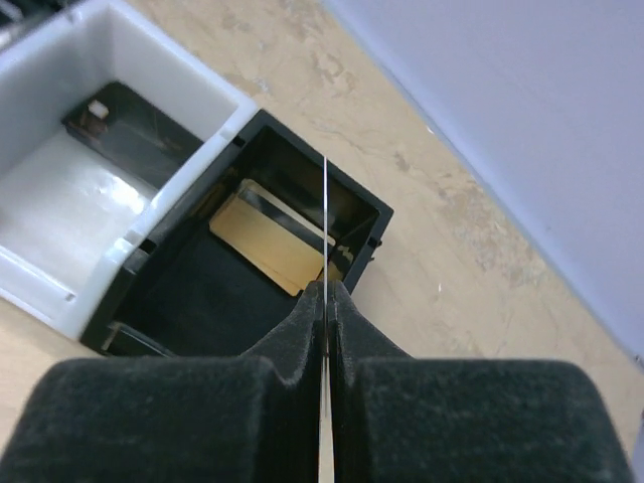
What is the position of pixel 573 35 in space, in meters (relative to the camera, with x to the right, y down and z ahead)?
(0.209, -0.181, 0.334)

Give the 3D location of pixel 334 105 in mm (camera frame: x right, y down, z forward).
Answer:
(6, -144, 402)

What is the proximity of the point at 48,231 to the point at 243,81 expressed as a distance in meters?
0.208

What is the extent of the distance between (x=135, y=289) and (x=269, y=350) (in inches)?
6.86

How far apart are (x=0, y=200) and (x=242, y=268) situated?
6.45 inches

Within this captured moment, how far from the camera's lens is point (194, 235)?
0.302 m

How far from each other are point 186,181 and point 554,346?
0.409 m

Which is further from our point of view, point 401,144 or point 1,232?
point 401,144

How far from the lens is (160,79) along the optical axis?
277 millimetres

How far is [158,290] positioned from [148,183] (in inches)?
3.18

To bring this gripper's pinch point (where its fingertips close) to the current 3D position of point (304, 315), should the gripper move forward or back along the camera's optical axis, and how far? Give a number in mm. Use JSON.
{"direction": "back", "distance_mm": 44}

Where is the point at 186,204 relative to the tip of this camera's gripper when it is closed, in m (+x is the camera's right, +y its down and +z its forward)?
(-0.081, -0.040, 0.080)

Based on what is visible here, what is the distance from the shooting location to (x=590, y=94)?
0.353 m

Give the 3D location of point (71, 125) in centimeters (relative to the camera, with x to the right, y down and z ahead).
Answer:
(-18.2, -8.6, 27.7)

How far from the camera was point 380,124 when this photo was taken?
1.381ft

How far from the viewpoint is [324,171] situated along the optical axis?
0.928 ft

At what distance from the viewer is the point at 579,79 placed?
1.153 feet

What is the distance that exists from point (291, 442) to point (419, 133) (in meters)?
0.427

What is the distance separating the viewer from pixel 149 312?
0.893 feet

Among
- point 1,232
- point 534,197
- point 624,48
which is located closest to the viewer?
point 1,232

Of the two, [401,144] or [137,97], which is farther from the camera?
[401,144]

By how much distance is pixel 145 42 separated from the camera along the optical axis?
25.5 centimetres

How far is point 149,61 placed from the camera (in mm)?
267

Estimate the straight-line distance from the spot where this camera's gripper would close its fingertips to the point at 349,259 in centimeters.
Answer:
13.2

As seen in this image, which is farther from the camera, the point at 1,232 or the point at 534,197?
the point at 534,197

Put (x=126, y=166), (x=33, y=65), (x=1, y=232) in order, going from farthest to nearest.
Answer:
(x=126, y=166) > (x=1, y=232) > (x=33, y=65)

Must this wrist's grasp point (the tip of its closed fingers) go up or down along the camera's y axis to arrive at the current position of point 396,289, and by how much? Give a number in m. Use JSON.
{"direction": "down", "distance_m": 0.023}
